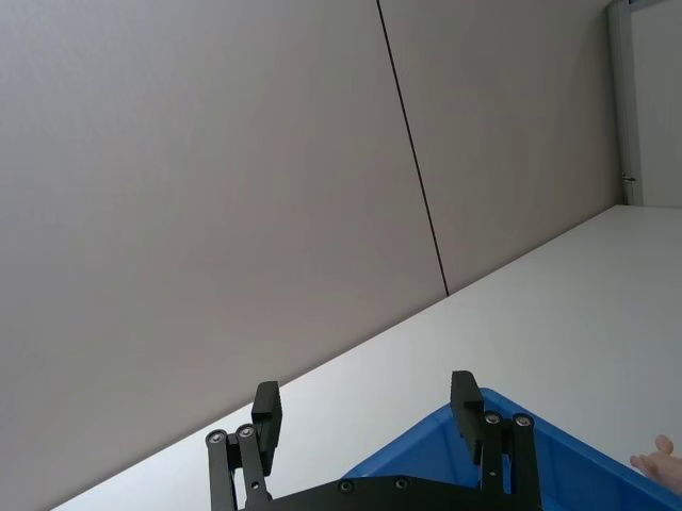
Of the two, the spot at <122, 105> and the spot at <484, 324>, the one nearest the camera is the spot at <122, 105>.
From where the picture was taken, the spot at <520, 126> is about 0.666 metres away.
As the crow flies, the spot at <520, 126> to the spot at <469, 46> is 0.154 metres.
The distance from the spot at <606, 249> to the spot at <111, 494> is 0.732 metres.
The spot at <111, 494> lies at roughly 0.434 metres from the camera.
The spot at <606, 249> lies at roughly 0.647 metres from the camera.
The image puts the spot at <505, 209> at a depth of 0.684 metres.
